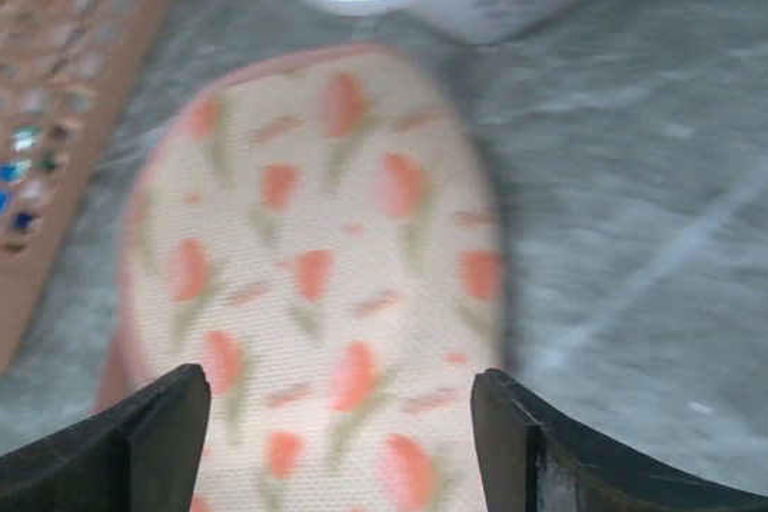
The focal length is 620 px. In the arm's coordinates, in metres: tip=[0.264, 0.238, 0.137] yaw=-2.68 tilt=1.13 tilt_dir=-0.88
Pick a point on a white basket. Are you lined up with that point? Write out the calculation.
White basket: at (479, 0)
Spot straight below the gripper: (462, 400)
Offset right in the image ≈ 0.017 m
Offset up in the image ≈ 0.156 m
Image right, in the arm's axes = (cos(yaw), sin(yaw)) = (cos(-2.68), sin(-2.68)) = (-0.895, -0.445)
Image up, in the arm's axes = (-sin(yaw), cos(yaw)) = (0.445, -0.895)
Move = offset right · image right + offset up · image up = 0.017 · (-0.895, -0.445) + 0.156 · (0.445, -0.895) = (0.054, -0.147) m
New position = tip + move = (0.264, 0.238) + (0.054, -0.147) = (0.318, 0.091) m
Distance to move = √(0.054² + (-0.147)²) = 0.157 m
Lined up (within 0.02 m)? 0.157 ≥ 0.02, so no
